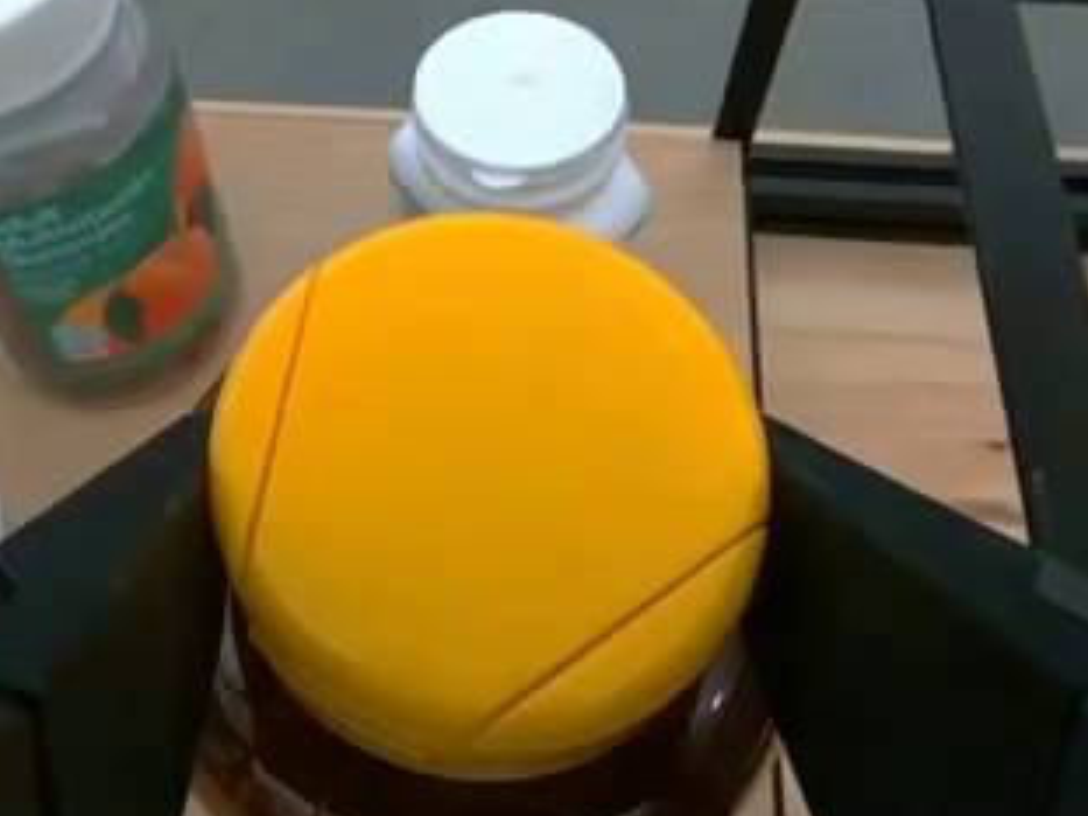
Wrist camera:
Q1. Which is further off, the small white bottle at (509, 145) or the yellow cap at (495, 471)?
A1. The small white bottle

Q2. How wide is the yellow cap at (495, 471), so I know how far to open the claw? Round it. Spell it out.
A2. Four centimetres

Q3. How far would I have to move to get from the yellow cap at (495, 471) to the green label at (103, 250) in a straight line? Round it. Spell it out.
A3. Fifteen centimetres

